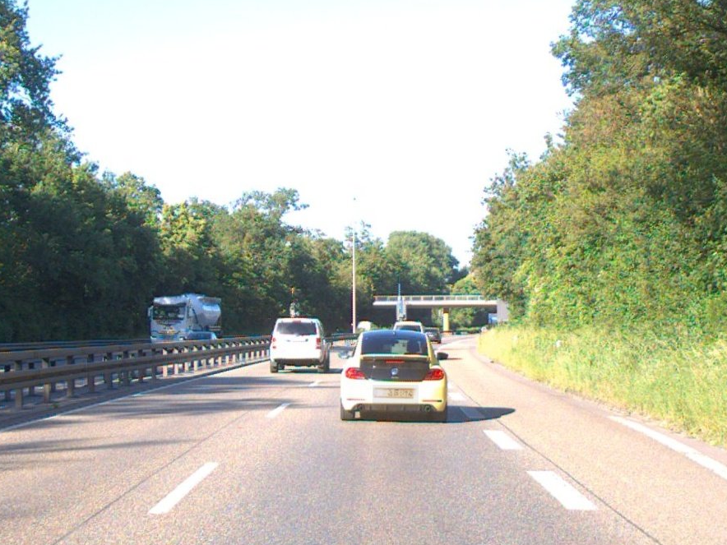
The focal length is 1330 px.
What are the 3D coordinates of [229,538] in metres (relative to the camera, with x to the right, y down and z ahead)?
(-0.96, 1.83, 9.51)

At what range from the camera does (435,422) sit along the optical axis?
20.6m

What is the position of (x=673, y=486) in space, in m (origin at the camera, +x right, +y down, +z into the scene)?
(3.10, 2.03, 13.11)

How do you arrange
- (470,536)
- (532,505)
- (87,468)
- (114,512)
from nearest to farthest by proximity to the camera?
(470,536) < (114,512) < (532,505) < (87,468)

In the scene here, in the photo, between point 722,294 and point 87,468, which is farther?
point 722,294

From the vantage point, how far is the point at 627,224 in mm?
43246

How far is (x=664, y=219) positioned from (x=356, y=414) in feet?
60.5

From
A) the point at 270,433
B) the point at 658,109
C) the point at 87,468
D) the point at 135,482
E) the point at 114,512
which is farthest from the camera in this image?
the point at 658,109

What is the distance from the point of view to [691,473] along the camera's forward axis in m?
14.2

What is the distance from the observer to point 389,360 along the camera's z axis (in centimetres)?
2084

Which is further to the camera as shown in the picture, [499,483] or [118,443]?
[118,443]

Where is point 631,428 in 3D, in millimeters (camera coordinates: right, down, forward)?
(4125, 2291, 20318)

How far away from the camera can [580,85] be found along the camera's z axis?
34.2m

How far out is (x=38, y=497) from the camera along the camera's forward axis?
11.5 meters

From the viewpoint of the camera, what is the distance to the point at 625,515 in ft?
35.8

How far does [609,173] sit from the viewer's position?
49599mm

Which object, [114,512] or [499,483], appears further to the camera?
[499,483]

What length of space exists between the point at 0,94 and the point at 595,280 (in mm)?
27817

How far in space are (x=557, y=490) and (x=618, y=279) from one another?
113ft

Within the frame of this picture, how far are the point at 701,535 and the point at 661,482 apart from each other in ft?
11.2

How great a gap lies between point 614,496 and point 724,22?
1799 cm

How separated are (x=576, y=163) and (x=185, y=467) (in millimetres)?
36419

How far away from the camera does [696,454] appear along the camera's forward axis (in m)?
16.3
